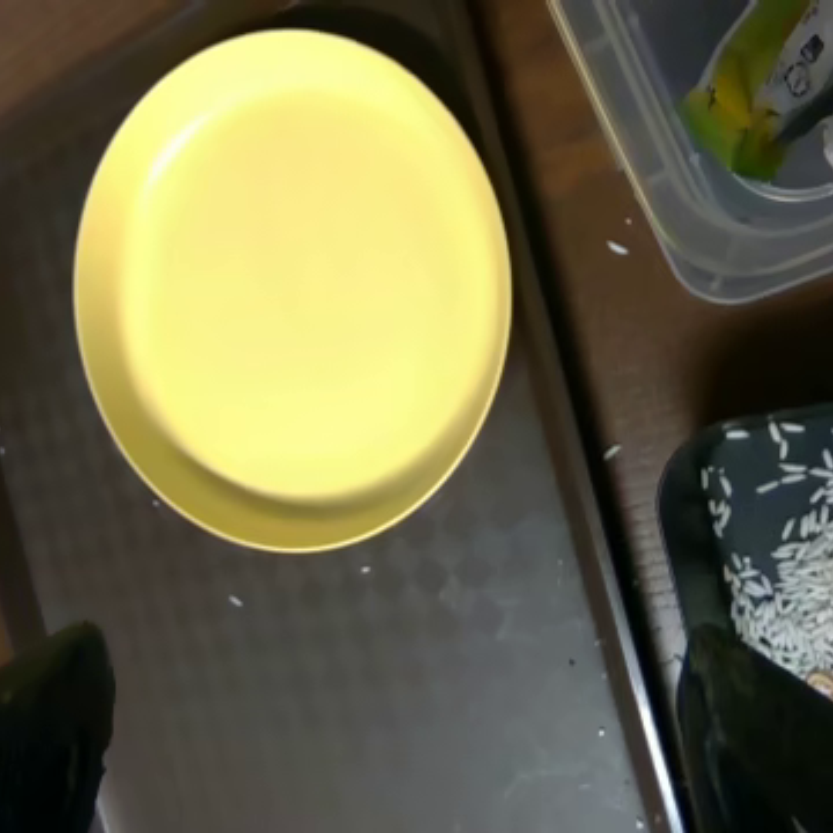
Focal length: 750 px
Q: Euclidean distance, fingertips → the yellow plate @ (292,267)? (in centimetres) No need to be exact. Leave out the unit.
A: 21
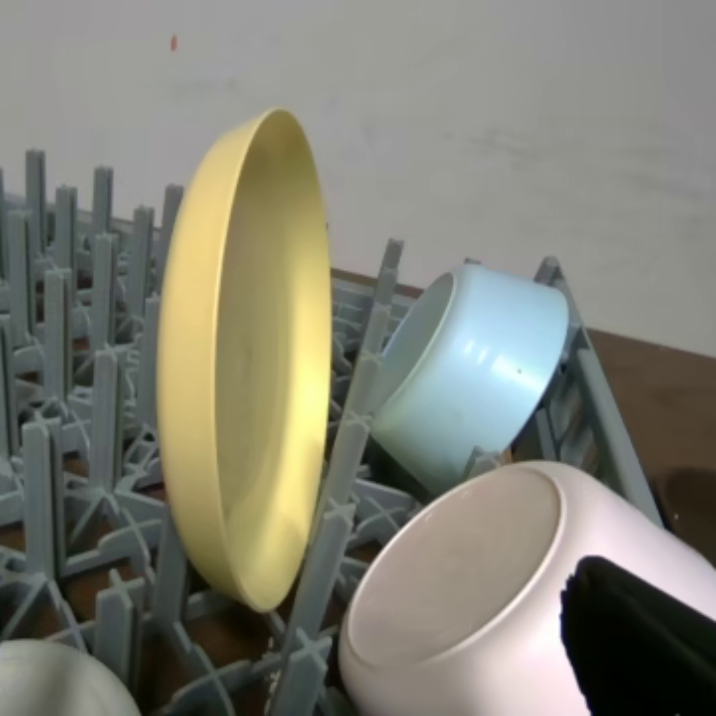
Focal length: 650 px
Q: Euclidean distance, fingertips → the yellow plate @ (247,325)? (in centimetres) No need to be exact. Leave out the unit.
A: 18
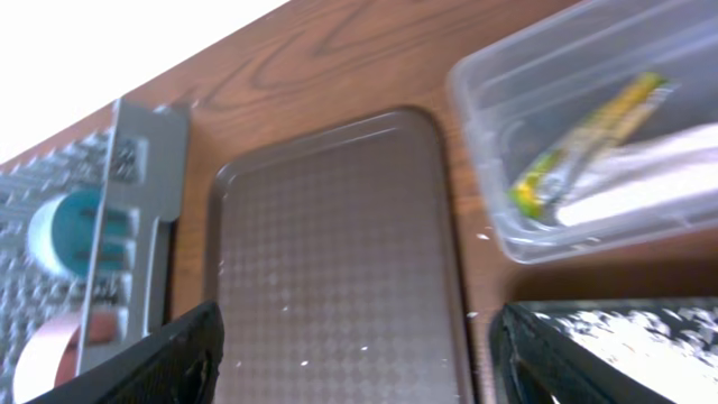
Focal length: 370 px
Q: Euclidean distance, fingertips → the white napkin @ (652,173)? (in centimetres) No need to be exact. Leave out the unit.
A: 25
